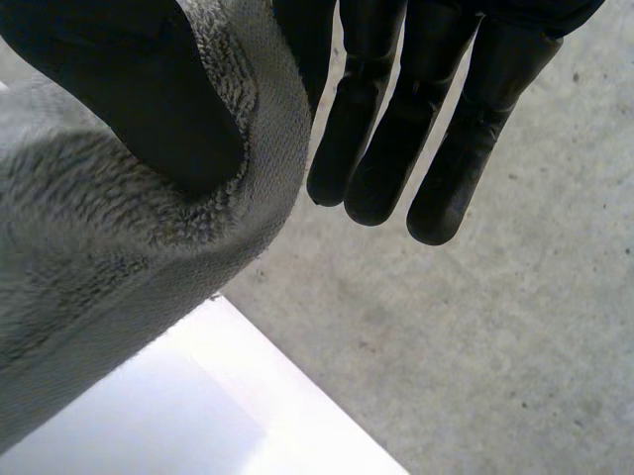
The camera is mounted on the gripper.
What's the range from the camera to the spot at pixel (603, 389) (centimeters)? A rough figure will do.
55 cm
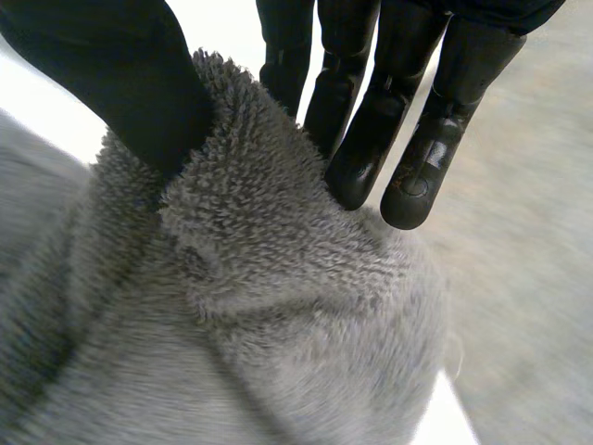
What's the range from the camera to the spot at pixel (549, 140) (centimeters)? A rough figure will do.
63 cm
